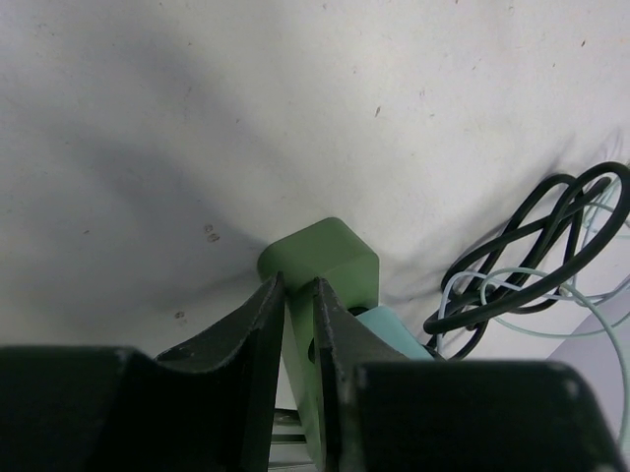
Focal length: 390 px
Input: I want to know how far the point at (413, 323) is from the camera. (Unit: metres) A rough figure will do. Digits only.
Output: 0.29
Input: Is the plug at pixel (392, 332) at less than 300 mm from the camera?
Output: yes
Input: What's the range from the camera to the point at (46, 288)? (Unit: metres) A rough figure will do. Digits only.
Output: 0.13
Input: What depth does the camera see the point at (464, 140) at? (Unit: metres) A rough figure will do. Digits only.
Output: 0.20
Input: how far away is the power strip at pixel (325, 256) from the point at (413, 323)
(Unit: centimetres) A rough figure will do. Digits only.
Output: 16
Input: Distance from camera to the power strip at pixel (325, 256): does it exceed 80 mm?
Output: yes
